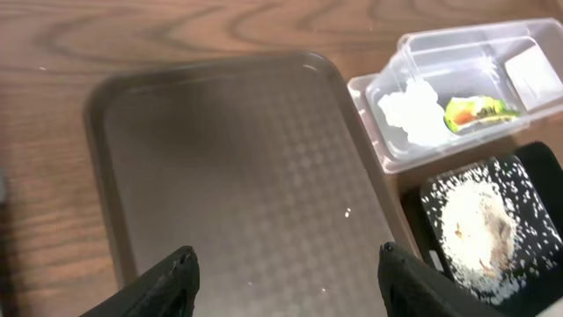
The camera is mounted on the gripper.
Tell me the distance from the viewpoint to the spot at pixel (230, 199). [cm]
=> Somewhere near 30.0 cm.
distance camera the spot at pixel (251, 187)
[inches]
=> Looks like 12.2 in.
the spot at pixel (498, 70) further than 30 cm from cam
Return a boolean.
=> true
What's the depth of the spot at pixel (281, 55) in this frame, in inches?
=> Maybe 14.2 in.
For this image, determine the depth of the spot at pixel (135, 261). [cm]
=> 25.9 cm from the camera.
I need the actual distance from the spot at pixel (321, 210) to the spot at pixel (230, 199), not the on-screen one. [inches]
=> I'd say 4.1 in.
